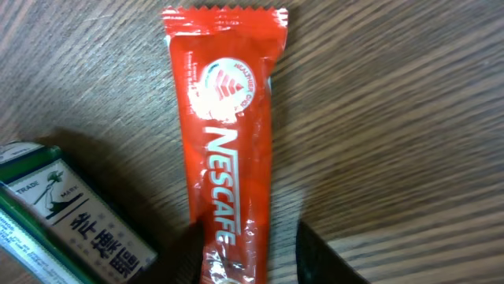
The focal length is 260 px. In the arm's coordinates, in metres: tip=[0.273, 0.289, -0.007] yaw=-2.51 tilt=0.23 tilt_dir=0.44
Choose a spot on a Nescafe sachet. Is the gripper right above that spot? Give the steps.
Nescafe sachet: at (228, 149)
Spot straight below the gripper: (249, 235)
Gap right in the picture: about -0.005 m
Gap up in the picture: about 0.037 m
Picture right, in the arm's axes = (cos(yaw), sin(yaw)) = (cos(-2.51), sin(-2.51)) = (-0.807, -0.590)
Picture up, in the arm's axes = (-sin(yaw), cos(yaw)) = (0.590, -0.807)
Move = gap right * picture right + gap up * picture up = -0.005 * (-0.807, -0.590) + 0.037 * (0.590, -0.807) = (0.026, -0.027) m
Goal = tip + move = (0.273, 0.289) + (0.026, -0.027) = (0.299, 0.262) m
Length of the move = sqrt(0.026^2 + (-0.027)^2) = 0.037 m
Lined up (within 0.02 m)? 0.037 >= 0.02, so no
